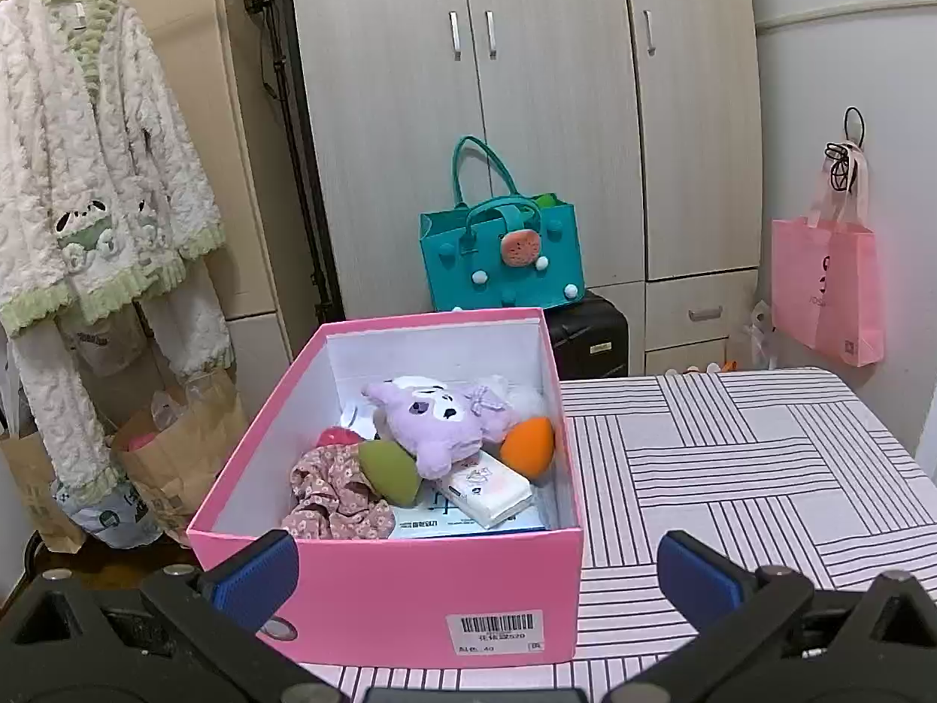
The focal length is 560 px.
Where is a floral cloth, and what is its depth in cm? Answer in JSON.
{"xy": [335, 501], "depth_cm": 39.2}
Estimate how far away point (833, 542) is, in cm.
34.3
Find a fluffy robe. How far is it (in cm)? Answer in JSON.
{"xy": [83, 226], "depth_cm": 72.3}
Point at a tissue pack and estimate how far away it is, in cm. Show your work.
Pixel: (488, 493)
Edges: (467, 515), (506, 467)
Span in pixels = sqrt((506 - 467)**2 + (515 - 467)**2) = 62 px
True span ~ 4.6 cm
Distance = focal length * true span / span in pixels = 560 * 4.6 / 62 = 41.5 cm
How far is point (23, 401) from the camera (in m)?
1.04
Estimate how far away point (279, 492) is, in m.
0.39
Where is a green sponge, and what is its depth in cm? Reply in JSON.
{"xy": [386, 471], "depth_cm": 39.3}
